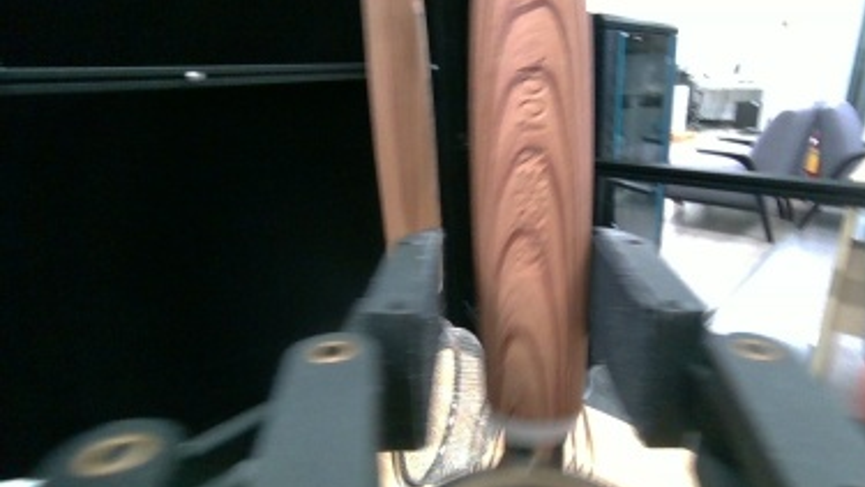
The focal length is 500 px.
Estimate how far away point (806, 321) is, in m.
2.07
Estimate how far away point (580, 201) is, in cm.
9.3
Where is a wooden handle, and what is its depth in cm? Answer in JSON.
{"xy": [531, 121], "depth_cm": 8.9}
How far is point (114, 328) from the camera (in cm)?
100.0
